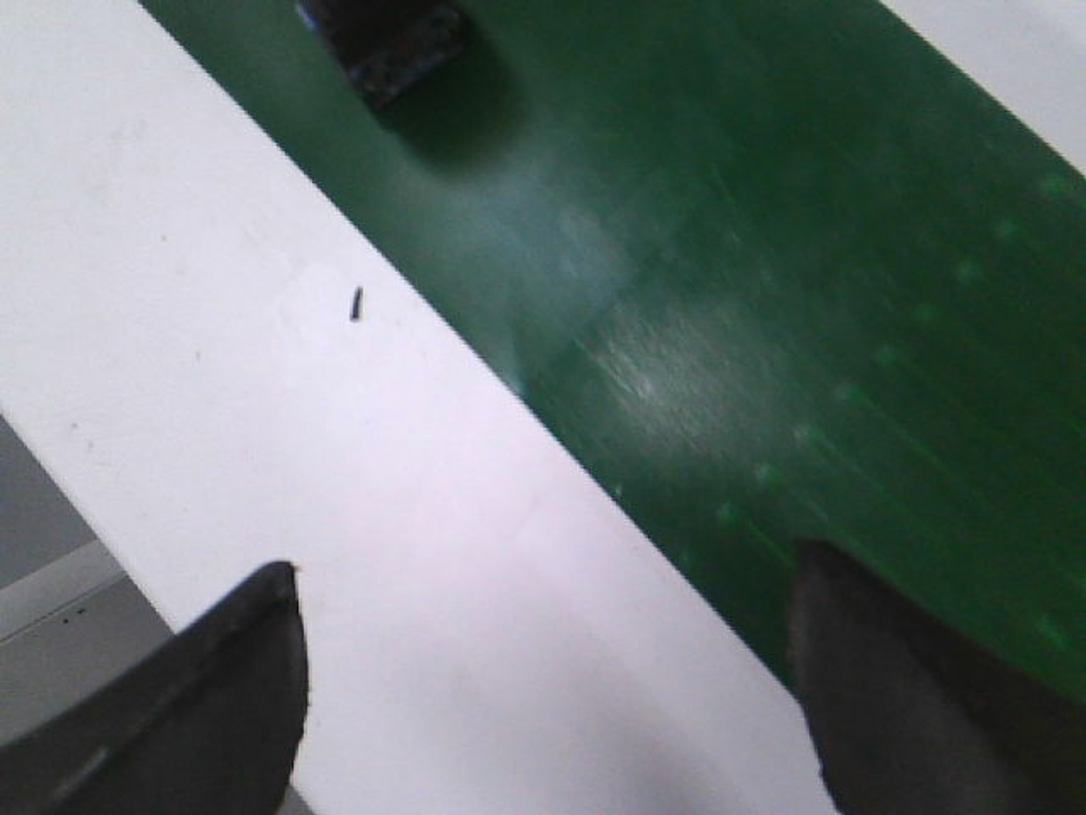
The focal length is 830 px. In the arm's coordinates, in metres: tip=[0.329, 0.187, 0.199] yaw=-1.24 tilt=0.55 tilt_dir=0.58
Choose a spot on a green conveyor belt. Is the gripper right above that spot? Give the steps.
Green conveyor belt: at (759, 253)
Going straight down, the gripper lands at: (627, 565)
Error right in the picture ≈ 0.045 m
Error up in the picture ≈ 0.086 m
Picture right, in the arm's axes = (cos(yaw), sin(yaw)) = (cos(-1.24), sin(-1.24)) = (0.325, -0.946)
Picture up, in the arm's axes = (-sin(yaw), cos(yaw)) = (0.946, 0.325)
Move = error right × picture right + error up × picture up = 0.045 × (0.325, -0.946) + 0.086 × (0.946, 0.325) = (0.096, -0.015) m
New position = tip + move = (0.329, 0.187) + (0.096, -0.015) = (0.425, 0.172) m
Distance to move = √(0.096² + (-0.015)²) = 0.097 m
Lined up (within 0.02 m)? 0.097 ≥ 0.02, so no
